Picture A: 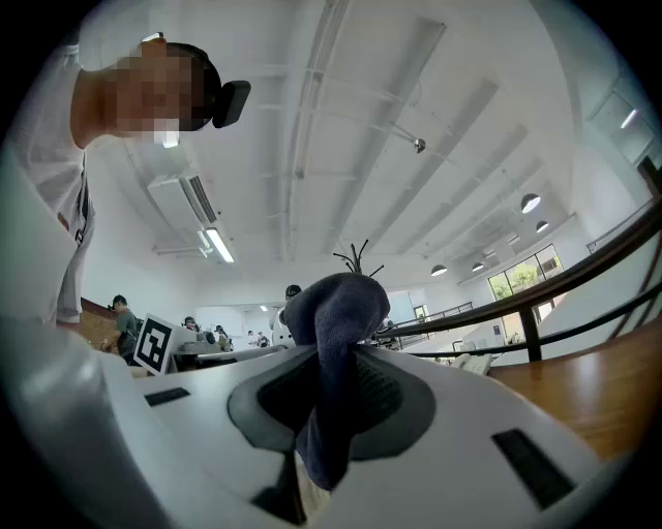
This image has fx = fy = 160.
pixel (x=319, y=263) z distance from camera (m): 6.29
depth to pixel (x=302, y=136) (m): 2.29
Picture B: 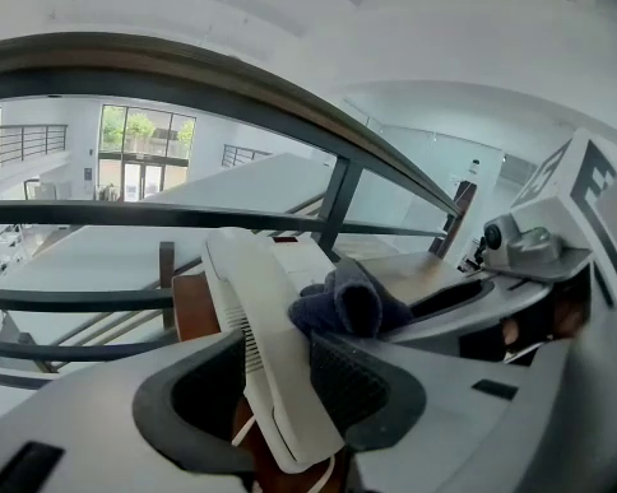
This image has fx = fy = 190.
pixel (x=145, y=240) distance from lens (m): 1.56
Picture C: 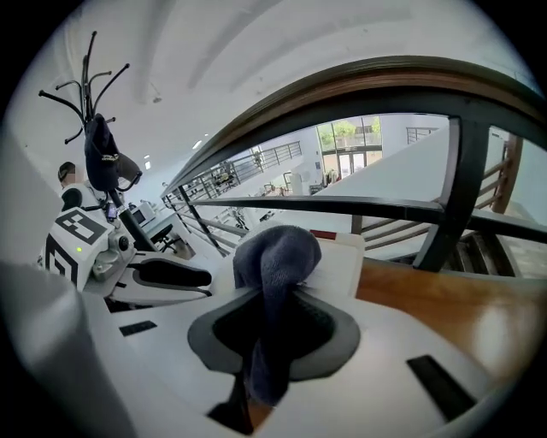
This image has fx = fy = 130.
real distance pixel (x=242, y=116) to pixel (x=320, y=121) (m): 0.14
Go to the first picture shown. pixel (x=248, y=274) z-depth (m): 5.49
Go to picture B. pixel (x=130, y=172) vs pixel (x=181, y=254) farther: pixel (x=130, y=172)
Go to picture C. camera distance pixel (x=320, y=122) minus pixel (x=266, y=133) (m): -0.05
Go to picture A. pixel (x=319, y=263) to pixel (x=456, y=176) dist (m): 5.63
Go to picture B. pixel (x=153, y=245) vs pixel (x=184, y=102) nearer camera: pixel (x=184, y=102)
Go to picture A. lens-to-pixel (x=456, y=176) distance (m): 3.56
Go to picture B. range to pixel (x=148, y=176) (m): 6.27
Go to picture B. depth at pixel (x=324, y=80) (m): 3.58
